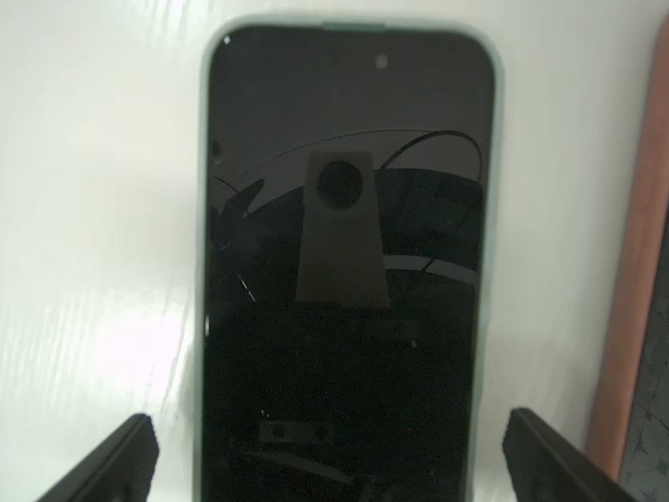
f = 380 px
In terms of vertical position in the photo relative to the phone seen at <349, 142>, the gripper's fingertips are further down.
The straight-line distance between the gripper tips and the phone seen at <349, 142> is 3 inches.
